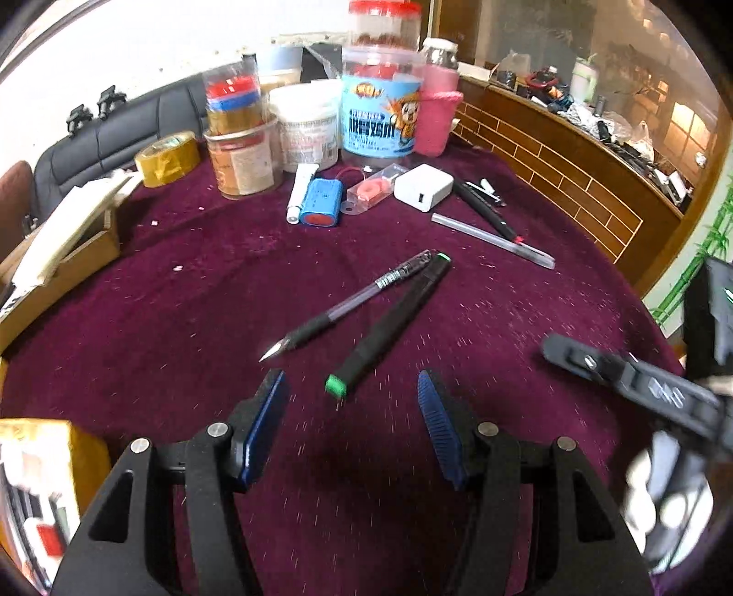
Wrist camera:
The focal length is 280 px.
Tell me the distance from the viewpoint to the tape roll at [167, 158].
Roughly 31.1 cm from the viewpoint.
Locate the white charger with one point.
[424, 187]
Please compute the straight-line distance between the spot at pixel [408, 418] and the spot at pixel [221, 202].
29.5 cm or so.
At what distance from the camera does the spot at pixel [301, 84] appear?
Around 29.8 cm.
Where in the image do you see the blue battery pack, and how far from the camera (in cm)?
[321, 204], 25.9 cm
